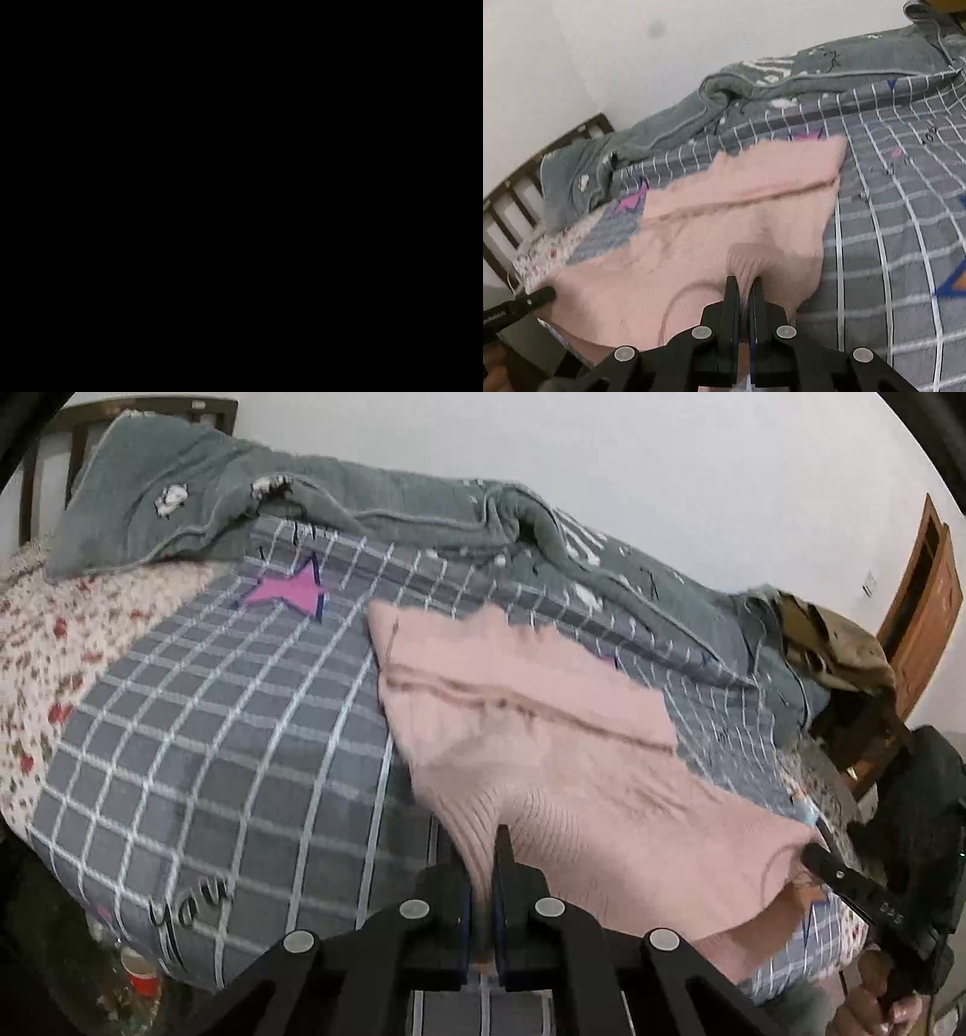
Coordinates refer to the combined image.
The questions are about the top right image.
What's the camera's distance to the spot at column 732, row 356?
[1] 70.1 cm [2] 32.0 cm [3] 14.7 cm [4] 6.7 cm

4

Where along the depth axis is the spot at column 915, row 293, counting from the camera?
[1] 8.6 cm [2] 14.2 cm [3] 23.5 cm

2

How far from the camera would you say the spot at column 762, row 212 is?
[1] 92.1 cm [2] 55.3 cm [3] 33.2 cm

3

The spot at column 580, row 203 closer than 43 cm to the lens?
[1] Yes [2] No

2

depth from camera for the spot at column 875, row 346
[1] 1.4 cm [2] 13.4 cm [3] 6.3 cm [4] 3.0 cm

2

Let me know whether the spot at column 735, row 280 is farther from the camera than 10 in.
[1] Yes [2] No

2

